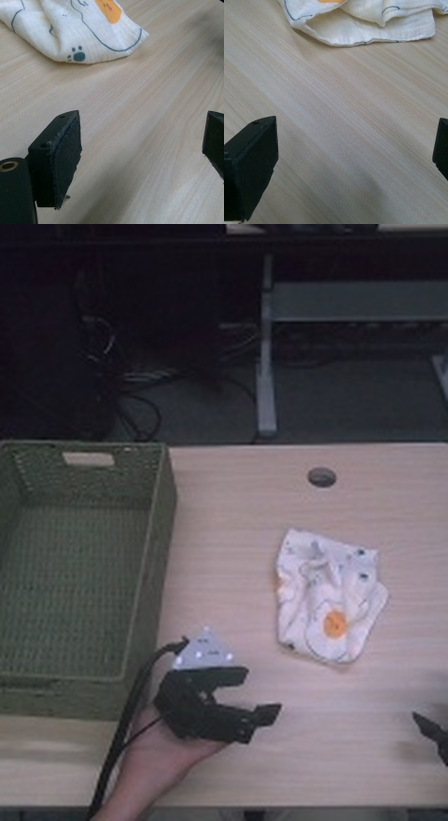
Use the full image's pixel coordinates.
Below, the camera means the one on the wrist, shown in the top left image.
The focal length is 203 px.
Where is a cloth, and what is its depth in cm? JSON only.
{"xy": [67, 28], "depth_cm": 16.0}
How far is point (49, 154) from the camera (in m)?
0.07
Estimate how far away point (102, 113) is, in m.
0.16
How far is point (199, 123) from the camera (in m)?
0.18
